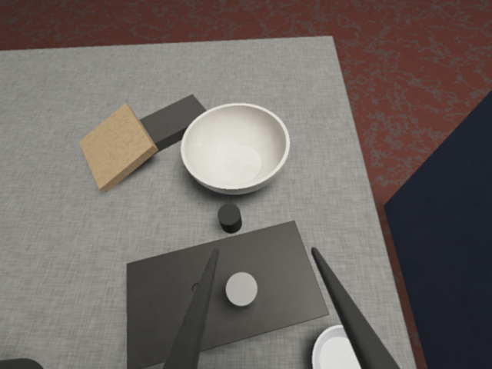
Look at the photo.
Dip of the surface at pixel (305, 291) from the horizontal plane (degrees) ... 0
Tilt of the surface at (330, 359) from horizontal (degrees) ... 0
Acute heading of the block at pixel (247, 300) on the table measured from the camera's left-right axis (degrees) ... 14
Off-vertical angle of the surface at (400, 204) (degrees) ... 0
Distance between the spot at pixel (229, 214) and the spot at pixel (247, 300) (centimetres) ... 9.1
